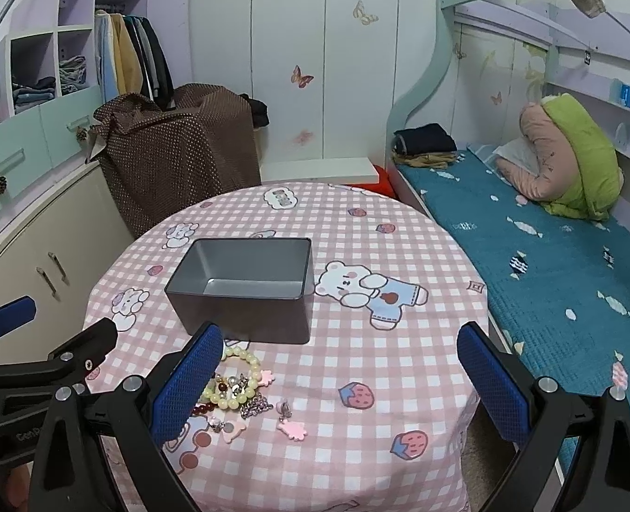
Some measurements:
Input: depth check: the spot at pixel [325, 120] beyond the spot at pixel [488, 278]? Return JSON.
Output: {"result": true}
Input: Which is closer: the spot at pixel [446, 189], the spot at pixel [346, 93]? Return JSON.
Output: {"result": "spot at pixel [446, 189]"}
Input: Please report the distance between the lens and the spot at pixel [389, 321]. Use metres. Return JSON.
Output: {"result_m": 0.299}
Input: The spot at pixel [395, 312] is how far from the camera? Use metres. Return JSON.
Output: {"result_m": 0.308}
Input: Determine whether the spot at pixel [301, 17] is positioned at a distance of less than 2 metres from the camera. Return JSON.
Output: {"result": true}
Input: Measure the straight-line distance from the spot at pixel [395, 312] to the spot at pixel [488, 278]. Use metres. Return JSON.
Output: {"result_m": 0.580}
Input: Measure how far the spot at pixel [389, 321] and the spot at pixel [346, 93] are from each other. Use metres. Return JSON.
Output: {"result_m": 1.460}
